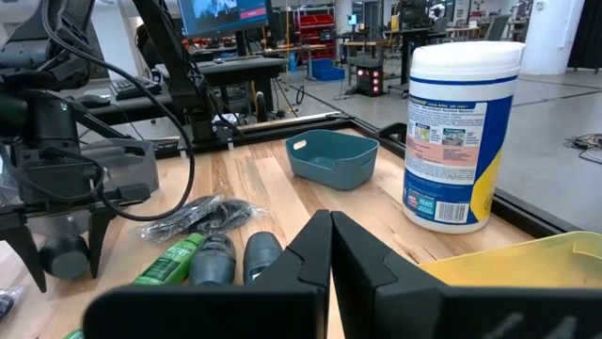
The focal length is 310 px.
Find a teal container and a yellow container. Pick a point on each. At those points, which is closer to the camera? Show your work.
Teal container: at (337, 169), depth ≈ 47.2 cm
Yellow container: at (555, 262), depth ≈ 25.6 cm
Comparison: 25.6 < 47.2
Answer: yellow container
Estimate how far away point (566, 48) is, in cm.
519.2
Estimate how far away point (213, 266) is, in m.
0.29
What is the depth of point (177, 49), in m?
0.58
